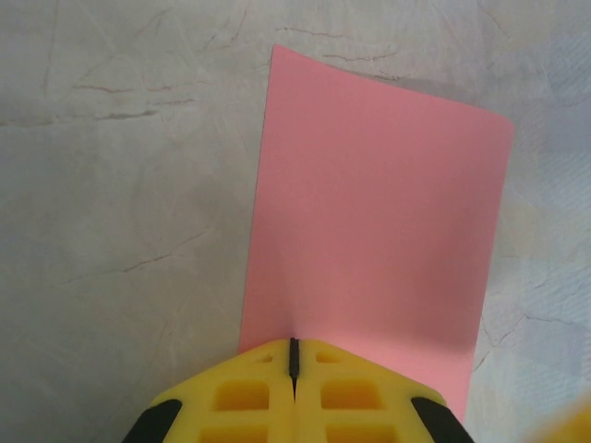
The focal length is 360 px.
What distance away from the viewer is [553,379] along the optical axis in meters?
0.193

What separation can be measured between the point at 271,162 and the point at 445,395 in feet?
0.350

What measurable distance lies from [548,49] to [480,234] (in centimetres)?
7.6

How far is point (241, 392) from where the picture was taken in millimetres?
71

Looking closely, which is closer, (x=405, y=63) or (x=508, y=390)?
(x=405, y=63)

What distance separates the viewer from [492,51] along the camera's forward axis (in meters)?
0.111

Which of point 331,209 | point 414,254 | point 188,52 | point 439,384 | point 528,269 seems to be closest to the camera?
point 188,52

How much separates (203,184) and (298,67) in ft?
0.096

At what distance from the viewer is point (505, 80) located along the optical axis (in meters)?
0.118

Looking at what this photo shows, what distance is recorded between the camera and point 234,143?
0.210ft

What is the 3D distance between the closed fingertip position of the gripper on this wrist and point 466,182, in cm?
7.4

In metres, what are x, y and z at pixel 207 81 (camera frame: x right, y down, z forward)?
(-0.014, -0.023, 0.060)

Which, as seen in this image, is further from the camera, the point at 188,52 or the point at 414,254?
the point at 414,254

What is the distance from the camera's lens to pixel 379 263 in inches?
3.62

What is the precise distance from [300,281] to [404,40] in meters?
0.063

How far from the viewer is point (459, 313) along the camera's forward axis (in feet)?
0.394

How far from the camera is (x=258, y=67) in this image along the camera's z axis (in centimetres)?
6.5

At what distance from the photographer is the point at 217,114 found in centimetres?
6.1

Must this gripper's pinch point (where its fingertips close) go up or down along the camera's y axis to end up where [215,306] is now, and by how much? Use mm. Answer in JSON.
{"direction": "up", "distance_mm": 20}

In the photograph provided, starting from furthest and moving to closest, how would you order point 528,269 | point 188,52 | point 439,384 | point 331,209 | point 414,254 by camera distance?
point 528,269 > point 439,384 > point 414,254 > point 331,209 > point 188,52

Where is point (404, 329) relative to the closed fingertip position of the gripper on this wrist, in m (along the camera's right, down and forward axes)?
(0.032, -0.005, 0.010)

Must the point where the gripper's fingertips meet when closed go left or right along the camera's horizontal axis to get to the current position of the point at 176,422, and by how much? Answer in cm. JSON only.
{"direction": "left", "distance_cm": 1.9}

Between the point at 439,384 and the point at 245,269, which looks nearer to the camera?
the point at 245,269

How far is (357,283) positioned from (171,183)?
51 mm

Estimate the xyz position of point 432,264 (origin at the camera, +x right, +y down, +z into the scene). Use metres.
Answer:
(0.042, 0.012, 0.106)

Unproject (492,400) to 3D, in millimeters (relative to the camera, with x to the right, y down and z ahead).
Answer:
(84, 74, 149)

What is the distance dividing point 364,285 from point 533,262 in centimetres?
10.6
